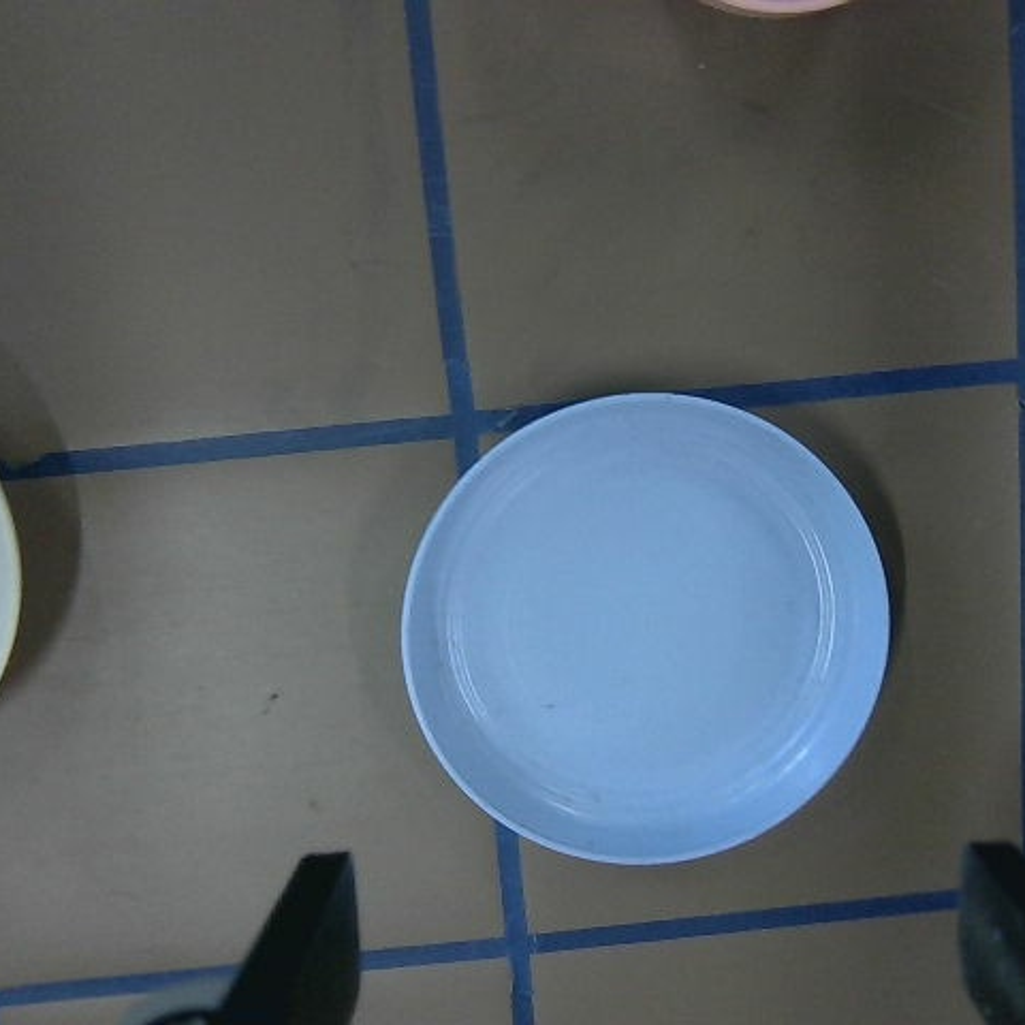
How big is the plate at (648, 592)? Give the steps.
Physical size: about 20.2 cm
Opposite edges: (402, 629), (887, 629)
Apparent size = 887 - 402 = 485 px
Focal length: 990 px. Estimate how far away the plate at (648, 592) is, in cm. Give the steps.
Distance from the camera = focal length * physical size / apparent size = 990 * 20.2 / 485 = 41.2 cm
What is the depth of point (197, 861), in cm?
44.3
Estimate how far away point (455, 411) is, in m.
0.414
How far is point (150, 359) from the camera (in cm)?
40.6
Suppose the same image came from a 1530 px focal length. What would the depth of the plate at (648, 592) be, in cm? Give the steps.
Distance from the camera = focal length * physical size / apparent size = 1530 * 20.2 / 485 = 63.7 cm
